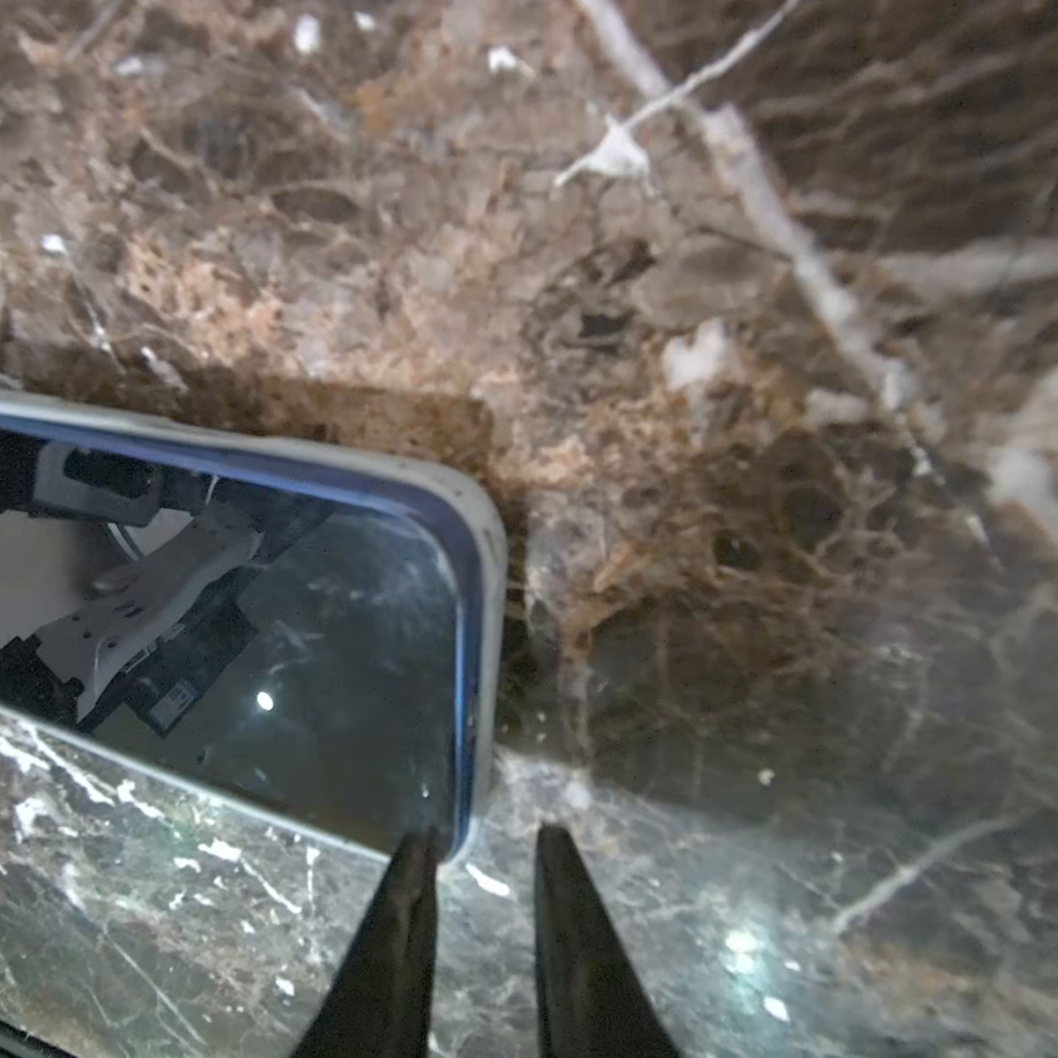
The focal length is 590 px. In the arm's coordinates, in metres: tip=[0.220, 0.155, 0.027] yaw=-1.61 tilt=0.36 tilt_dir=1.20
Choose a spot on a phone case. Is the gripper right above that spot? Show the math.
Phone case: at (488, 605)
Spot straight below the gripper: (513, 774)
Gap right in the picture ≈ -0.002 m
Gap up in the picture ≈ 0.039 m
Picture right, in the arm's axes = (cos(yaw), sin(yaw)) = (cos(-1.61), sin(-1.61)) = (-0.039, -0.999)
Picture up, in the arm's axes = (-sin(yaw), cos(yaw)) = (0.999, -0.039)
Move = gap right * picture right + gap up * picture up = -0.002 * (-0.039, -0.999) + 0.039 * (0.999, -0.039) = (0.039, 0.000) m
Goal = tip + move = (0.220, 0.155) + (0.039, 0.000) = (0.259, 0.155) m
Distance to move = sqrt(0.039^2 + 0.000^2) = 0.039 m
Lined up (within 0.02 m)? 0.039 >= 0.02, so no
